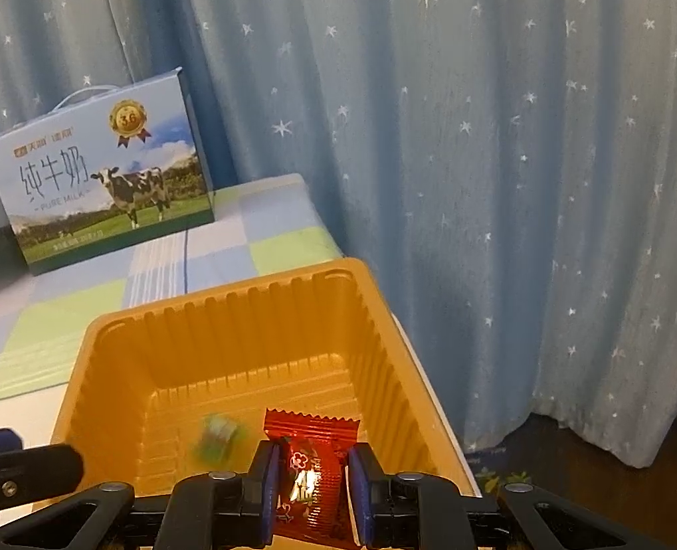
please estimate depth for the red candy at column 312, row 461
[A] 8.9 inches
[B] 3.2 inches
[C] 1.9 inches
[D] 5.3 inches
D
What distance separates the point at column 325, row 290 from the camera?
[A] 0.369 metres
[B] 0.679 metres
A
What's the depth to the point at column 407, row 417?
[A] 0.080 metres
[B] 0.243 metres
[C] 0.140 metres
B
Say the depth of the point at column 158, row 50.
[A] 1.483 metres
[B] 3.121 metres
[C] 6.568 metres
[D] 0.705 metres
D
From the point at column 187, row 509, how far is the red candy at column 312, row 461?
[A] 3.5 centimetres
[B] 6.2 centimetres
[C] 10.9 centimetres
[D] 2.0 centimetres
B
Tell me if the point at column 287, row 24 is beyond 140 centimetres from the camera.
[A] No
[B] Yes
A
